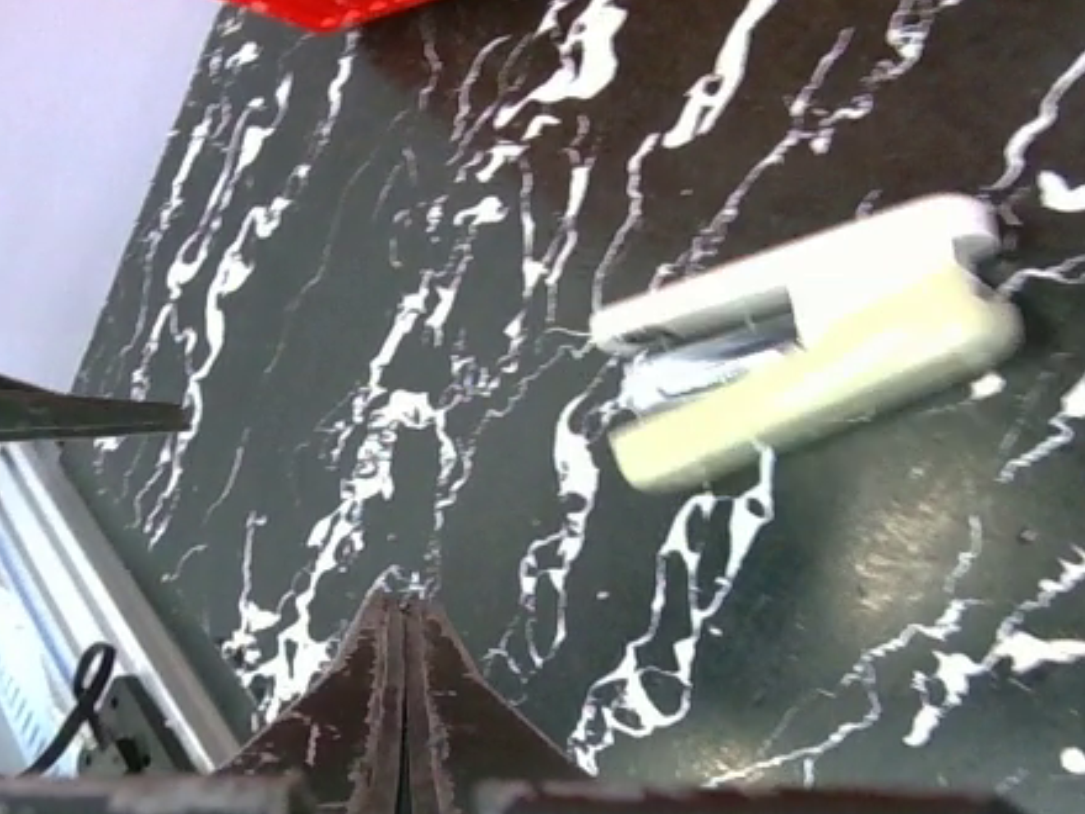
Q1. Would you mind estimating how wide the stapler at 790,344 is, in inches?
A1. about 2.0 in

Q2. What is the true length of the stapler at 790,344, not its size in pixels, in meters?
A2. about 0.094 m

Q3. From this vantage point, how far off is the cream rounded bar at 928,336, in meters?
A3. about 0.225 m

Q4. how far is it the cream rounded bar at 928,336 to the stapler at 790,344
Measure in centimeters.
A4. about 3.6 cm

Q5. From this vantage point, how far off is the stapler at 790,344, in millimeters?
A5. about 254 mm

